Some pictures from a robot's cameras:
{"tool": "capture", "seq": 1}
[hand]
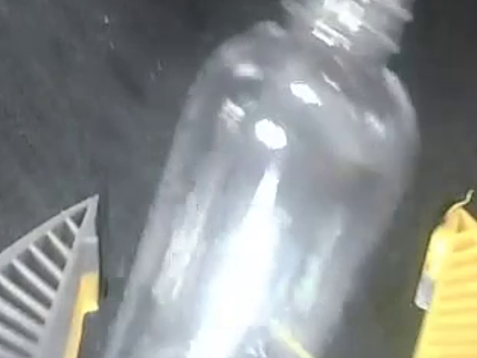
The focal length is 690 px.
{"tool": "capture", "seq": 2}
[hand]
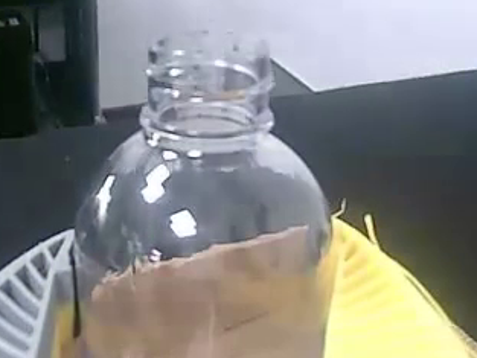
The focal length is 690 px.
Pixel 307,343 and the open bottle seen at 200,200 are 3 cm apart.
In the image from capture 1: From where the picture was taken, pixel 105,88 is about 15 cm away.
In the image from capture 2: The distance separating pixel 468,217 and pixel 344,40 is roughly 81 cm.
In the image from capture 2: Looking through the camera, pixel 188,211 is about 11 cm away.
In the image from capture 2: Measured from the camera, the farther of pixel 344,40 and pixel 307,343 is pixel 344,40.
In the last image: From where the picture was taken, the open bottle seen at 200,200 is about 11 cm away.
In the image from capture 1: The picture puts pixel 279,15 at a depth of 14 cm.
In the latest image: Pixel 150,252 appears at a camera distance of 11 cm.
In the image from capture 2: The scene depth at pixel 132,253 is 11 cm.
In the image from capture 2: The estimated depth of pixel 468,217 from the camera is 45 cm.
